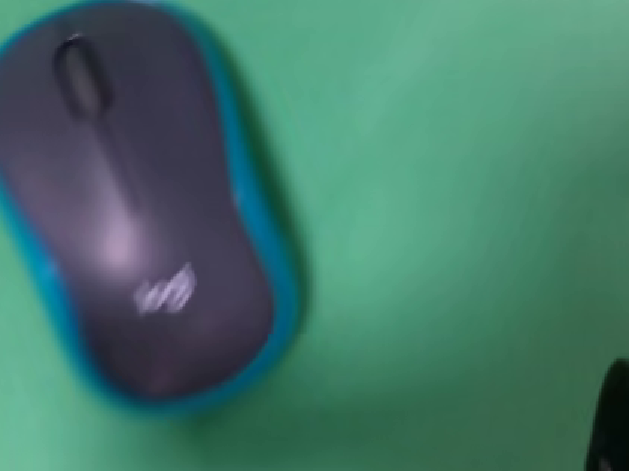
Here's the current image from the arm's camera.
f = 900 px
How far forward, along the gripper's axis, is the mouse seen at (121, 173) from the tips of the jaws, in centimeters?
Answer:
Something like 5.5 cm.
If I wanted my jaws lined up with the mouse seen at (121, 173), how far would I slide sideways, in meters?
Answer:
About 0.014 m left.
